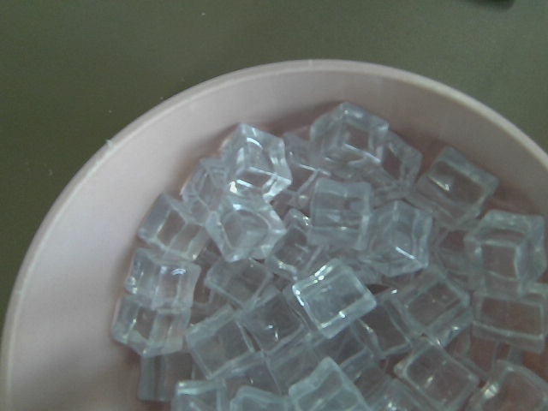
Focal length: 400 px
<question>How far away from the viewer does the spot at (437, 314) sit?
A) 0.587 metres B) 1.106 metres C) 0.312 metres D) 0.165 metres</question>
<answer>D)</answer>
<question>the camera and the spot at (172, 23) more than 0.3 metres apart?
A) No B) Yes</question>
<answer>A)</answer>
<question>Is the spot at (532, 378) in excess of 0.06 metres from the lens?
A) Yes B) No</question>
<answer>A)</answer>
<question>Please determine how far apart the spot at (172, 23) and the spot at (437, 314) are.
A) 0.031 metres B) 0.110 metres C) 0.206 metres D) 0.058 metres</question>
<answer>C)</answer>
